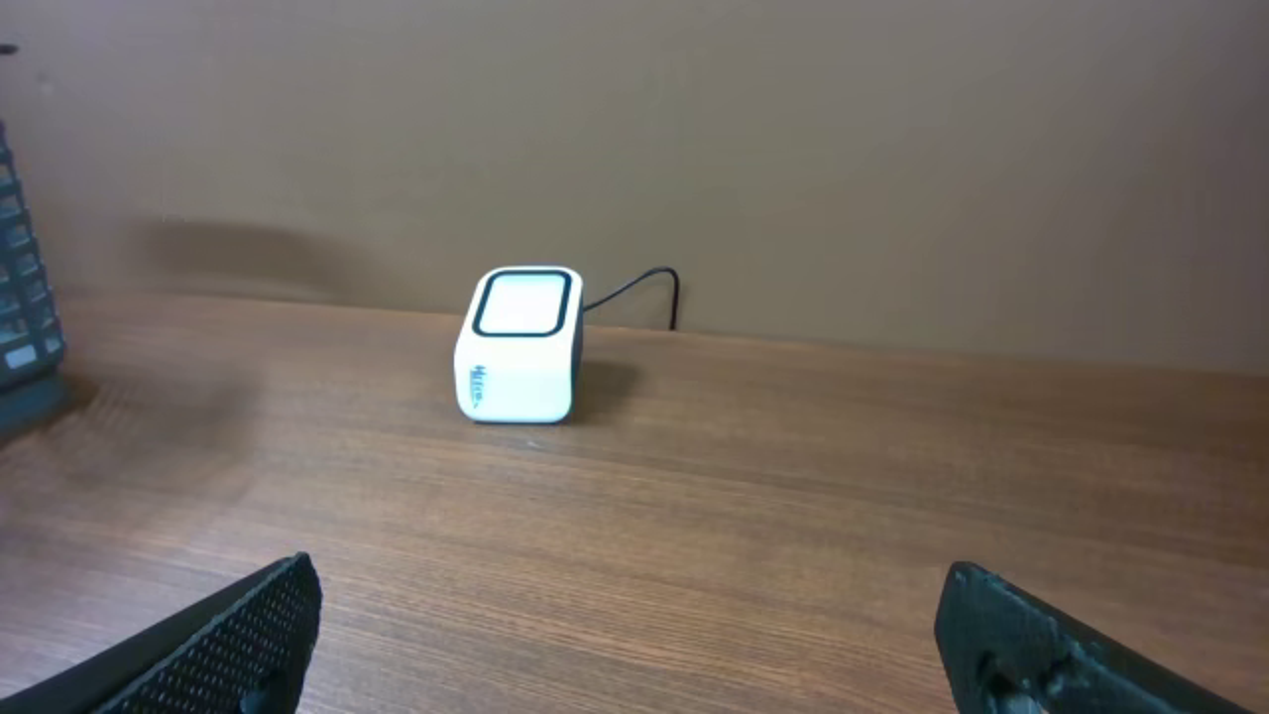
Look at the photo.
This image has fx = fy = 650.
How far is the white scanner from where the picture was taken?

47.6cm

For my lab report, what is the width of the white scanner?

9.3cm

